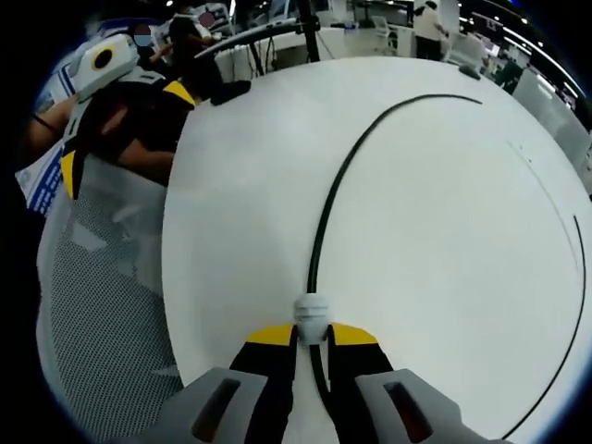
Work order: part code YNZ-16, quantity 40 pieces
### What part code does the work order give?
YNZ-16

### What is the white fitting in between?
The gripper's two fingers

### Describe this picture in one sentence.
A gripper with yellow-tipped fingers holds a white fitting with a black cable running through it over a white table, while another gripper is held at the left and a busy room is visible behind.

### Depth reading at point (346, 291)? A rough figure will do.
14 cm

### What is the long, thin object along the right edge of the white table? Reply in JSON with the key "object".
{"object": "black cable"}

